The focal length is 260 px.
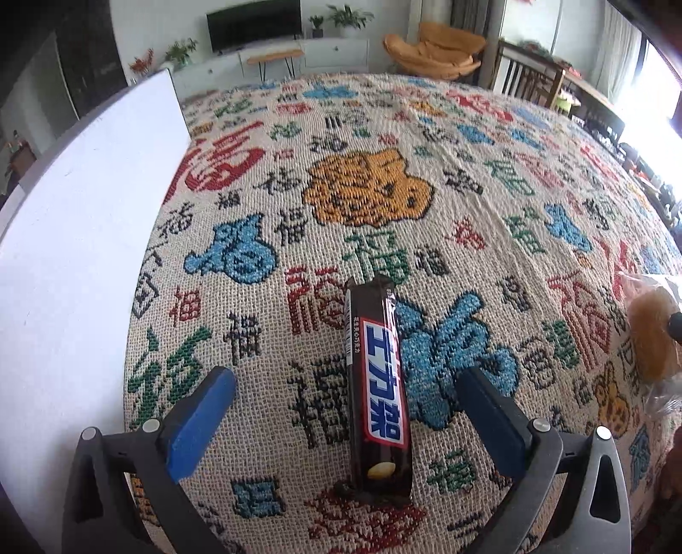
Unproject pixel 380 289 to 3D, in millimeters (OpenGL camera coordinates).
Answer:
(15, 1, -112)

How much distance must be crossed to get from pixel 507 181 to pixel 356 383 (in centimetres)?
21.4

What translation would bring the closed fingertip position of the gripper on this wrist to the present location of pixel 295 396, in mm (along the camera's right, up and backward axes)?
(-21, -10, 25)

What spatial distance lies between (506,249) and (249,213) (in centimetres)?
16.9

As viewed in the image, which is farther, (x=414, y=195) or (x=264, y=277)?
(x=414, y=195)

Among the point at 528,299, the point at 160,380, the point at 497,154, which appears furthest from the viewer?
the point at 497,154

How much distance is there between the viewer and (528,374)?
107 millimetres

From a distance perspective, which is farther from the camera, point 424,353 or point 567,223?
point 567,223

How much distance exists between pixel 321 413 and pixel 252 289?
0.232ft

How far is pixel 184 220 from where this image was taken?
157mm

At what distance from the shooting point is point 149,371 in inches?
4.20

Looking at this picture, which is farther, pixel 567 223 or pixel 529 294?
pixel 567 223

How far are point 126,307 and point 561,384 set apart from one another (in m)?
0.254

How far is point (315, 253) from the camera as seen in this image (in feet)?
0.468

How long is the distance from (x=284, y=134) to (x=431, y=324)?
0.217 metres

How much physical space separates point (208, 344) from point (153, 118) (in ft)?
0.637

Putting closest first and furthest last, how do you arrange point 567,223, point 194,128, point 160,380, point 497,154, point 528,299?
point 160,380, point 528,299, point 567,223, point 497,154, point 194,128

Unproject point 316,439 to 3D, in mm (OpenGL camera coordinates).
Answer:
(-12, -60, -96)

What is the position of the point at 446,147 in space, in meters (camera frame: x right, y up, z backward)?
(0.094, 0.136, -0.205)

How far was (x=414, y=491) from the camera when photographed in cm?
8.5

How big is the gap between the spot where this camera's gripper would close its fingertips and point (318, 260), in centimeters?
5.5

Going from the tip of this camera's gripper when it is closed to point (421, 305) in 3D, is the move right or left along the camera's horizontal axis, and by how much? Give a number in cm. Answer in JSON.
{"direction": "right", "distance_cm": 3.8}

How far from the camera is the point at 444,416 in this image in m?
0.101

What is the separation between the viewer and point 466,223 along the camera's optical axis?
15.7 cm

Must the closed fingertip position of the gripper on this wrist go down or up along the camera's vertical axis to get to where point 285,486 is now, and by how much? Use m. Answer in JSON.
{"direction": "down", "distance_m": 0.046}

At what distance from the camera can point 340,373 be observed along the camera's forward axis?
111 mm

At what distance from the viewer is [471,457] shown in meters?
0.090
